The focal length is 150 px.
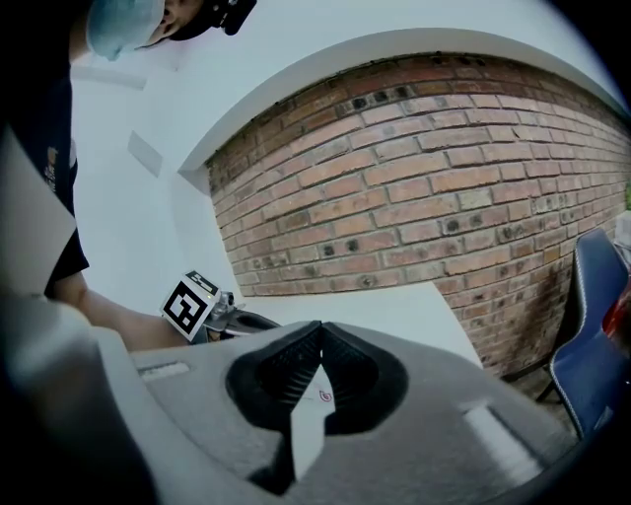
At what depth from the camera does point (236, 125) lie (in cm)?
39.9

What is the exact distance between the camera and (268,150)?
18.24 inches

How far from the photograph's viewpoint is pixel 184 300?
14.8 cm

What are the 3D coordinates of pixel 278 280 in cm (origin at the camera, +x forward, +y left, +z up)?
(58.0, 16.3, -11.9)

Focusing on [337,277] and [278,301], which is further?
[278,301]

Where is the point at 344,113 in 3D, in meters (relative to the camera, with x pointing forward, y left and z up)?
(0.350, -0.076, 0.411)

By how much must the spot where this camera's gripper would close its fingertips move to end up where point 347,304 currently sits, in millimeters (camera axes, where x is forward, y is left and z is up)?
(318, -91, -106)

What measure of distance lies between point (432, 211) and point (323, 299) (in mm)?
424

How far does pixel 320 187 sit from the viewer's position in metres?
0.437

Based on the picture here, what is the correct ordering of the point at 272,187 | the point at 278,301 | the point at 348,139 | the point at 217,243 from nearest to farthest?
the point at 348,139 → the point at 272,187 → the point at 278,301 → the point at 217,243

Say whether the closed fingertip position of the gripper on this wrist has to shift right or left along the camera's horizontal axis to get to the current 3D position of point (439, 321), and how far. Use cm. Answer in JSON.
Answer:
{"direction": "right", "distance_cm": 25.5}

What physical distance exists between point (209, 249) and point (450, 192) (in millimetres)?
918

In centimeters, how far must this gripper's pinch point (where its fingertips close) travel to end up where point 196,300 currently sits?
15.6

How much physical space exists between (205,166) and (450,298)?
3.841 feet

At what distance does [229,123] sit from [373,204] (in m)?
0.556

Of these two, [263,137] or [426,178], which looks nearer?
[426,178]

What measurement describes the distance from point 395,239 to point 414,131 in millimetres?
311

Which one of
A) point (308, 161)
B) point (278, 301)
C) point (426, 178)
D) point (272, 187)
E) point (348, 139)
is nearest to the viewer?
point (426, 178)

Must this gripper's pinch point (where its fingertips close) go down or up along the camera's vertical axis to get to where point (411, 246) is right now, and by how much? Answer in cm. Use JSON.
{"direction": "up", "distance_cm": 6.7}

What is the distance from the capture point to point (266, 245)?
558 millimetres

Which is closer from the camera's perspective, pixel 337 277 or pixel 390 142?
pixel 390 142

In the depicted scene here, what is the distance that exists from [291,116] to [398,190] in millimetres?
431

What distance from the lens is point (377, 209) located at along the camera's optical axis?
39.5cm

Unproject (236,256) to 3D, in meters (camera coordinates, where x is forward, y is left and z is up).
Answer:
(0.642, 0.387, -0.028)

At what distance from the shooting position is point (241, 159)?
0.513m

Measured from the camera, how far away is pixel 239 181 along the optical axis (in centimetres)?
54.0

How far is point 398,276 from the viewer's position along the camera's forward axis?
41.4 cm
